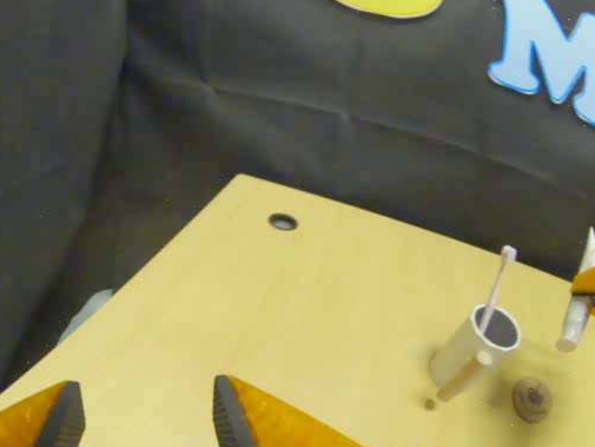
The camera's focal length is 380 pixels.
**What distance separates pixel [371, 235] from the camera?**
78.5cm

**Check which of pixel [436, 278] and the wooden desktop at pixel [285, 313] is farther from the camera.**
pixel [436, 278]

**What's the range from the camera to pixel [31, 202]?**
67.9cm

**How far does the wooden desktop at pixel [285, 313] sit from pixel [371, 235]?**
33.8cm

**If I'm looking through this camera, how far away is pixel [318, 201]?**
87.1cm

**Range to pixel [283, 129]?**
86.7cm

